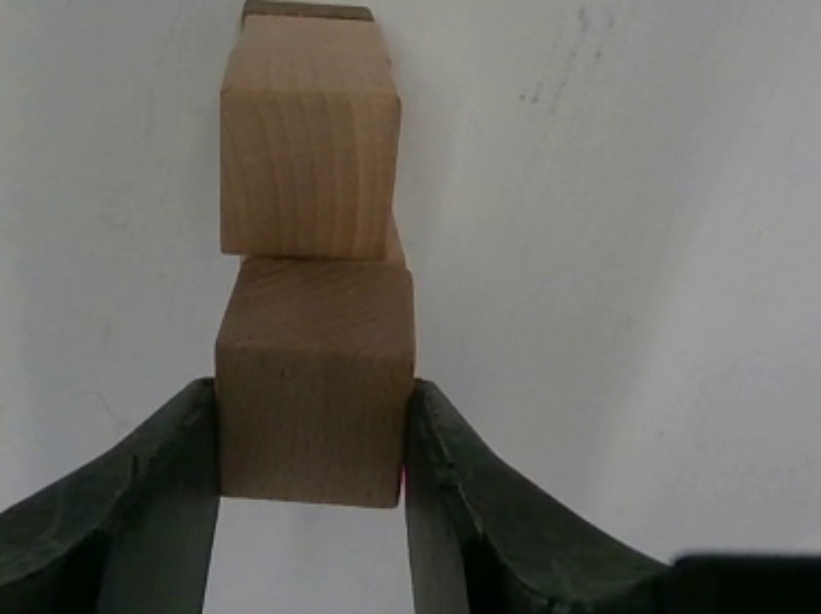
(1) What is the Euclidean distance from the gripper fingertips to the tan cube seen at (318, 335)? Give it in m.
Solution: about 0.018 meters
